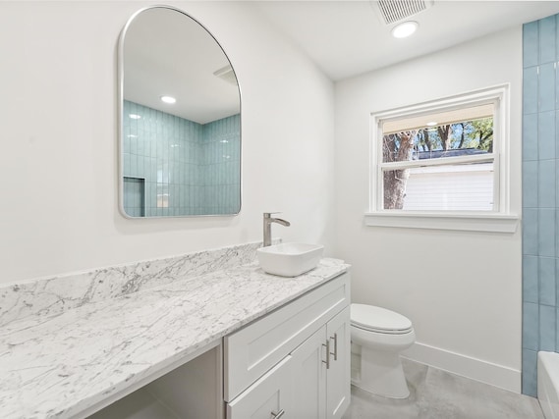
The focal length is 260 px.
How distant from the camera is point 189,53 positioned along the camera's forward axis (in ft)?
4.00

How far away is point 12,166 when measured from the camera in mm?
761

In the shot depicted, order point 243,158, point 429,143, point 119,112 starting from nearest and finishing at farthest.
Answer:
1. point 119,112
2. point 243,158
3. point 429,143

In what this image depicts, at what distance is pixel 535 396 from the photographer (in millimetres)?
1629

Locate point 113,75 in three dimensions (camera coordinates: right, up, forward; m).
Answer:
(-0.61, 0.49, 0.97)

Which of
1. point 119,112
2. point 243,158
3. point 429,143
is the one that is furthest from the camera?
point 429,143

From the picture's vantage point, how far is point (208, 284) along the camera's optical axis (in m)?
1.11

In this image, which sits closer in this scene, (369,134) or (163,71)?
(163,71)

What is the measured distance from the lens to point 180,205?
1.18m

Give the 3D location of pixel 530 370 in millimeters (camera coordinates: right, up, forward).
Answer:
(1596, -1026, 1651)

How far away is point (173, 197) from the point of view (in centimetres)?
116

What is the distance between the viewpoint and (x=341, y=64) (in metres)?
2.16

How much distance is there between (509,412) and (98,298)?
7.30 feet

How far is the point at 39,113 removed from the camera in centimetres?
80

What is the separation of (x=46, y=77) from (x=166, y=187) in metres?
0.51

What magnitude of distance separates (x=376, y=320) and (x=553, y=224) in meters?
1.23

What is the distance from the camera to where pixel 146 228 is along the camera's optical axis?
42.0 inches

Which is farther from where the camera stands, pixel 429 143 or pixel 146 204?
pixel 429 143

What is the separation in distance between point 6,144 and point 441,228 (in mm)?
2335

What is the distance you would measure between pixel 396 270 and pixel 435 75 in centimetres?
155

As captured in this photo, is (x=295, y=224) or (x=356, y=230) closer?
(x=295, y=224)

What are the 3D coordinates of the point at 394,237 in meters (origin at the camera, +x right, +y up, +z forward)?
(0.95, -0.23, 2.15)

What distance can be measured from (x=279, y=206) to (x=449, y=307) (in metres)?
1.47
